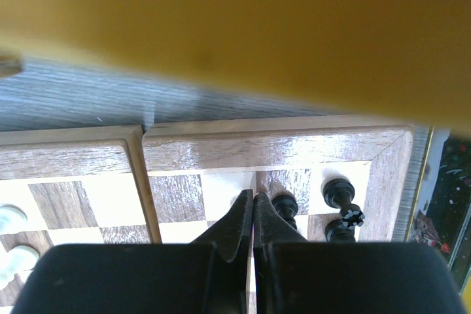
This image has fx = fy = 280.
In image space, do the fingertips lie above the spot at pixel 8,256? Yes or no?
Yes

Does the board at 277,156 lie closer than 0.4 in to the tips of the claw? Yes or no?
No

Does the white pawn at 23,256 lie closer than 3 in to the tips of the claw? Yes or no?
No

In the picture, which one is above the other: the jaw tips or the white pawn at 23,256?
The jaw tips

